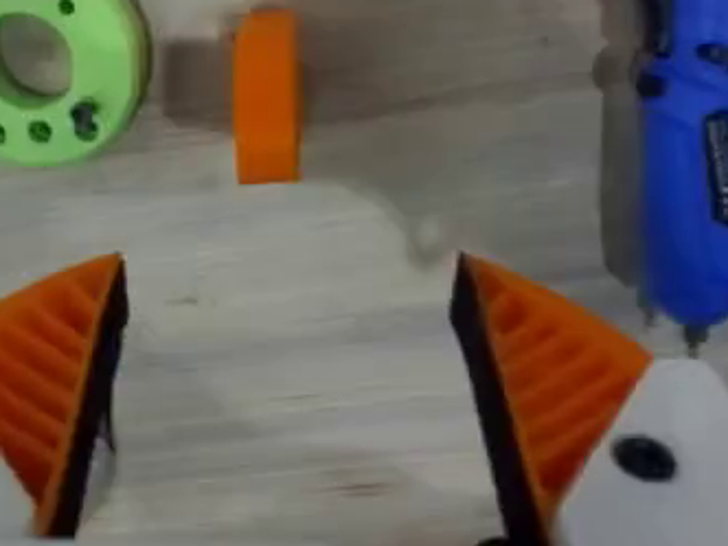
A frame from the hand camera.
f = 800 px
the surface at column 395, row 273 camera range - 37.7 cm
the surface at column 80, row 200 distance from the surface at column 470, row 229 - 17.7 cm
camera proximity the surface at column 47, row 60 vs the surface at column 558, row 224 - The surface at column 47, row 60
the surface at column 470, row 229 depth - 36.9 cm
